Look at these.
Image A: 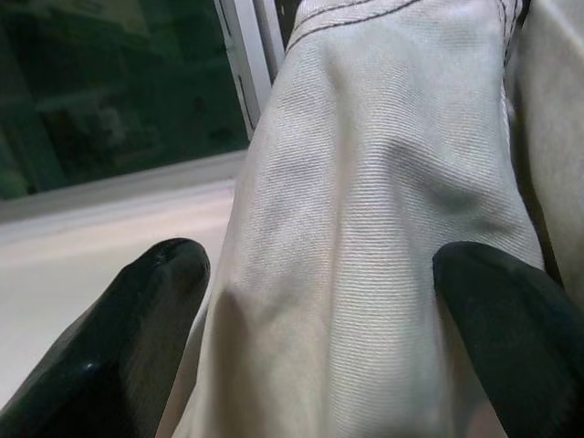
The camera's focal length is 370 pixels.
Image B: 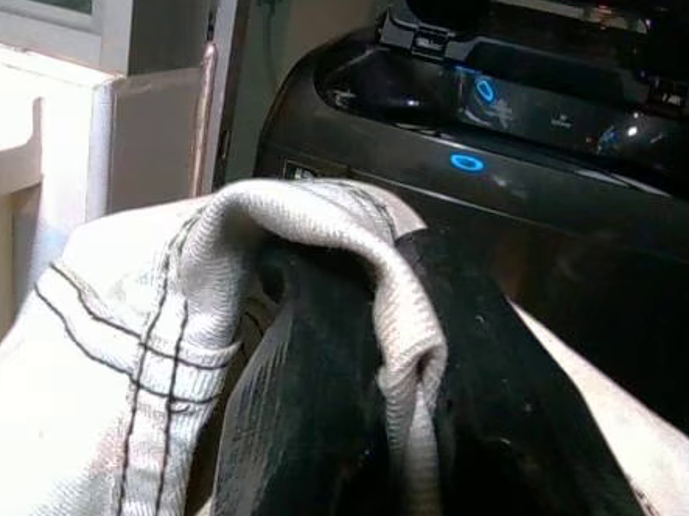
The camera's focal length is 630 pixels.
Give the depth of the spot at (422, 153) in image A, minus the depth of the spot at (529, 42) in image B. -0.719 m
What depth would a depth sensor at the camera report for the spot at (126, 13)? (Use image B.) approximately 0.385 m
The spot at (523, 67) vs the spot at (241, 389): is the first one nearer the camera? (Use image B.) no
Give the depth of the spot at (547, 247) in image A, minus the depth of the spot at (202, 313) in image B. 0.022 m
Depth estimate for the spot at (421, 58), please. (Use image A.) approximately 0.106 m
